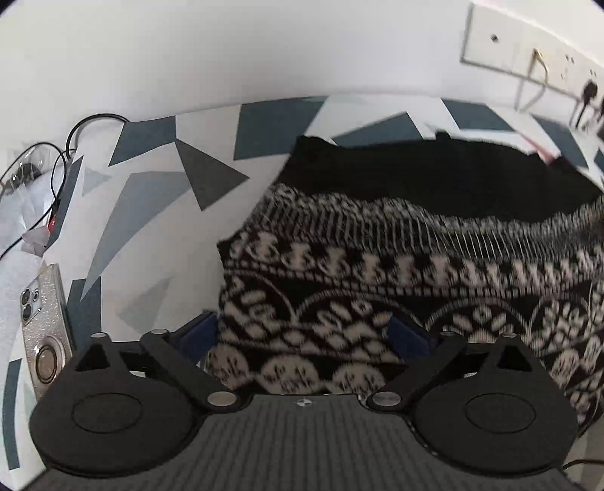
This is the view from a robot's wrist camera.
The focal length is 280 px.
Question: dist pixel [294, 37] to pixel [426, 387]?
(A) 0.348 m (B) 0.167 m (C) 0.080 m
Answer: (A) 0.348 m

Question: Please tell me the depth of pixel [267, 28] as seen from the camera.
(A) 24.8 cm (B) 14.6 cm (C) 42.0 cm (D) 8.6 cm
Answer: (A) 24.8 cm

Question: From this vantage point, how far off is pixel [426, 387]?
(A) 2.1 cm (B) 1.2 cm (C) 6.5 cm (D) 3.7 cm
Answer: (C) 6.5 cm

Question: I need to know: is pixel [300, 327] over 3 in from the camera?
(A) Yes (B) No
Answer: (A) Yes

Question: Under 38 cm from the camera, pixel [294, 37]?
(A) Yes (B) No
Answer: (A) Yes

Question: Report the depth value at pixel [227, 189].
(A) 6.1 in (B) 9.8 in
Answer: (B) 9.8 in

